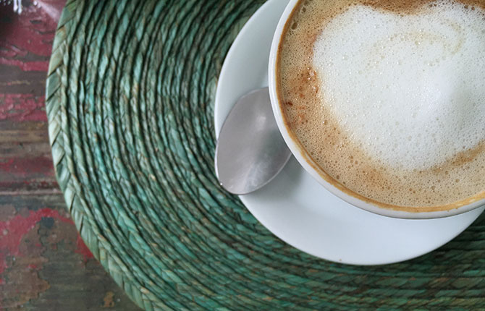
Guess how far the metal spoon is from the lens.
30.8 cm

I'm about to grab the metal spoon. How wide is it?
3.1 cm

